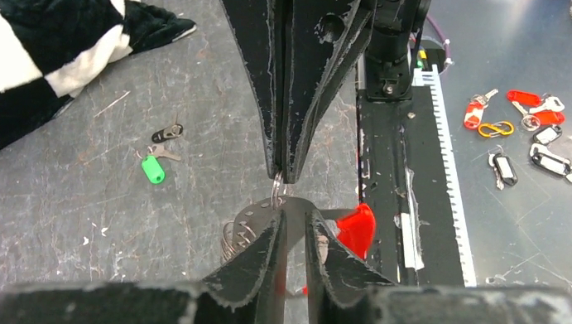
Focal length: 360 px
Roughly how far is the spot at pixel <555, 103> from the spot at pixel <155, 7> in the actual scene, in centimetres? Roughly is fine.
approx 69 cm
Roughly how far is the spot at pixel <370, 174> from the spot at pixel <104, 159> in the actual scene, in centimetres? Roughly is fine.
approx 38 cm
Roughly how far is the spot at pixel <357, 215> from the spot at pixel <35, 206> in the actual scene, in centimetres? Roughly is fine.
approx 49 cm
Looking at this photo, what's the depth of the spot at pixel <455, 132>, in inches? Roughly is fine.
Depth: 20 in.
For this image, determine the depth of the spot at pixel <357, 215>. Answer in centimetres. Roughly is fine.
Close to 20 cm.
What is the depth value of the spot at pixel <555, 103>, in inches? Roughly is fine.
Close to 20 in.
